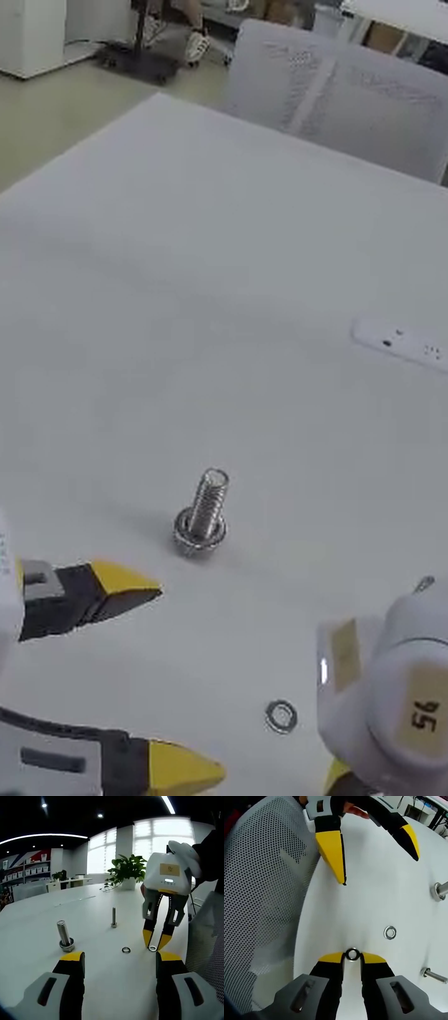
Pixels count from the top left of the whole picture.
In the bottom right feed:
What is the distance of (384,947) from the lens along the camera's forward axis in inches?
4.55

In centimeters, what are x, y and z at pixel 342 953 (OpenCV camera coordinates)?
(0.7, 5.0, 10.2)

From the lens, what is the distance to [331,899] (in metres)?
0.140

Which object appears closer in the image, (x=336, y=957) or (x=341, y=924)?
(x=336, y=957)

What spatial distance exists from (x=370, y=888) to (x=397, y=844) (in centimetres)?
13.7

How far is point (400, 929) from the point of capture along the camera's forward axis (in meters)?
0.117

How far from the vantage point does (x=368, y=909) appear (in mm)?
130

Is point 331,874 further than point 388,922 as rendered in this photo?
Yes

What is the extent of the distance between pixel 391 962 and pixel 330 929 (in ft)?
0.331

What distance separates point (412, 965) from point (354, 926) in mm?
118

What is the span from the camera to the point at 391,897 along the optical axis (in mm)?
129

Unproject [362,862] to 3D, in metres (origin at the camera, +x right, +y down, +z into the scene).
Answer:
(0.042, -0.075, 0.148)

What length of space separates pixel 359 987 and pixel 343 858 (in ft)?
0.533

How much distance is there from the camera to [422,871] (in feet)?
0.427

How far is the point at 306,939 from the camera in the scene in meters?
0.133

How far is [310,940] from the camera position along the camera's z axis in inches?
5.19

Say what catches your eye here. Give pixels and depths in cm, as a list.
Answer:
- white table [382,879]: 13.7 cm

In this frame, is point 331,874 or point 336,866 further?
point 331,874
